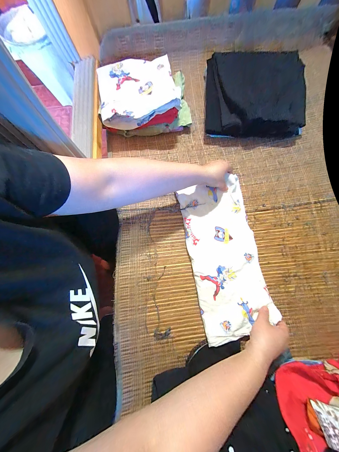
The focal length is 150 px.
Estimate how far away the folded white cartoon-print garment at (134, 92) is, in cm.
39.6
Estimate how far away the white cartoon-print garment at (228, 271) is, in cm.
37.8
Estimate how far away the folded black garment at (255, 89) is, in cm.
43.6
